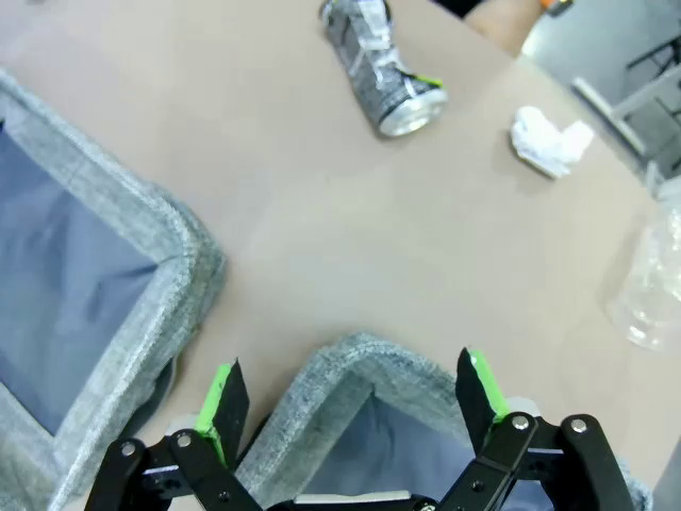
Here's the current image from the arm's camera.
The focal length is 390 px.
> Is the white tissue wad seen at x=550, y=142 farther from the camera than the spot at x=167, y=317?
yes
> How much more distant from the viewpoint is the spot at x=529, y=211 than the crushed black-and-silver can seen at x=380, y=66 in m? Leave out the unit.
0.045
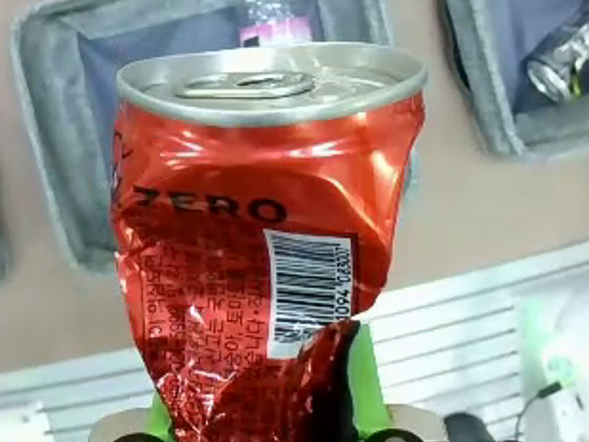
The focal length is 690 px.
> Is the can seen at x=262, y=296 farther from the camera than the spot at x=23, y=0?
no
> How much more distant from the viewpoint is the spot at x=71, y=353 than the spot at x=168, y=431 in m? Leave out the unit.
0.490
